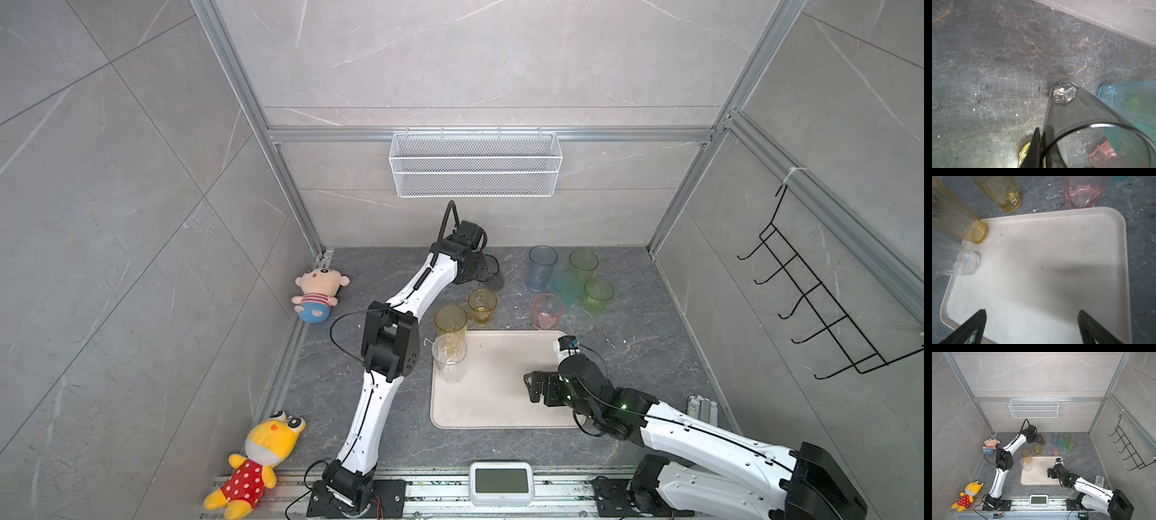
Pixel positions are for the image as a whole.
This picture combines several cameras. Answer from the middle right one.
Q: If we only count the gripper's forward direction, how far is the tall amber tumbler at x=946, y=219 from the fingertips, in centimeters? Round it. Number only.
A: 14
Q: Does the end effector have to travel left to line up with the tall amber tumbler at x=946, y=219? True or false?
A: True.
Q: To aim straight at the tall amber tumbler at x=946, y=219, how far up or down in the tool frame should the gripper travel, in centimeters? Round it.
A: up 7
